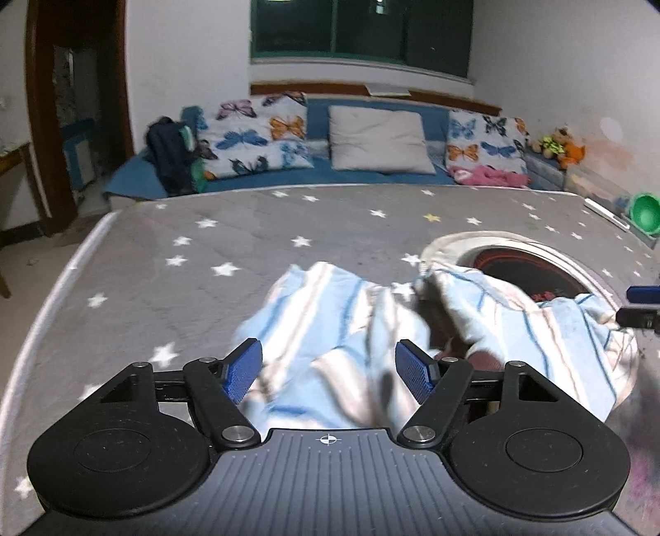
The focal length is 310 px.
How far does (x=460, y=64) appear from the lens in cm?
228.8

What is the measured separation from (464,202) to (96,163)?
3477mm

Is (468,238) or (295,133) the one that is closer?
(468,238)

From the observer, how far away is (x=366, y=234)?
0.372m

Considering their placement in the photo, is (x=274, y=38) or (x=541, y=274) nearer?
(x=541, y=274)

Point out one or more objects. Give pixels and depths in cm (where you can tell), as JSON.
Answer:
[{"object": "crumpled striped shirt", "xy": [371, 330]}, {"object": "star-patterned table", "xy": [206, 231], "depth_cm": 36.2}]

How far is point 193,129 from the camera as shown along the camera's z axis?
142.9cm

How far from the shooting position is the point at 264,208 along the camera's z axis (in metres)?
0.418

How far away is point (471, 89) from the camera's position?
2.357 meters

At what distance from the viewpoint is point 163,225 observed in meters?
0.373

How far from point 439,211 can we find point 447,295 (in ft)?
0.890

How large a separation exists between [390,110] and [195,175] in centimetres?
127.2

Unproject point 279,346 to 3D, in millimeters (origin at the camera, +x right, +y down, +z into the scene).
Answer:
(-33, 50, 201)

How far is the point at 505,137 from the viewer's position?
5.645 feet

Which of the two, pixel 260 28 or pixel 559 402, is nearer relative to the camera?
pixel 559 402

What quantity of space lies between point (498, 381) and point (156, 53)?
2090 mm

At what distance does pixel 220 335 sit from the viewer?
0.225 metres

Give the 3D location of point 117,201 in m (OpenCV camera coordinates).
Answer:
(-0.815, -0.275, 0.975)
